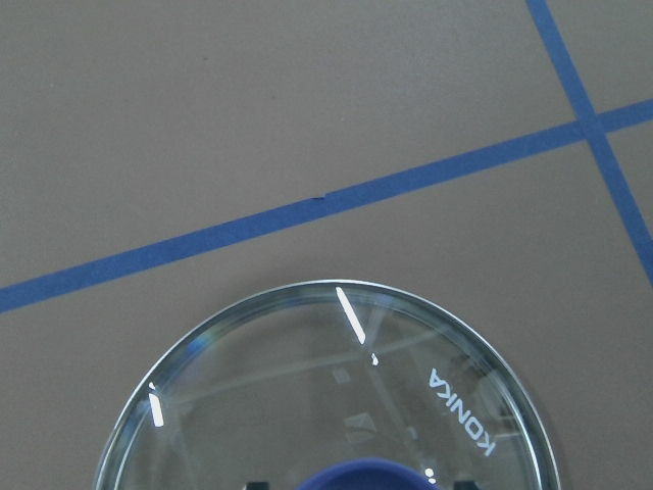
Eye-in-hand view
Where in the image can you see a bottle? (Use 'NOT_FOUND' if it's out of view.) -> NOT_FOUND
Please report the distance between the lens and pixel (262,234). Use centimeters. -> That's 20.7 cm.
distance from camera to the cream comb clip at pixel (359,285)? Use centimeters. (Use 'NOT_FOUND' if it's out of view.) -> NOT_FOUND
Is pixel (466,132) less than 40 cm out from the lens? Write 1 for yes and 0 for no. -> 1
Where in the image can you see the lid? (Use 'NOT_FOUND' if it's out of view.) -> (337,388)
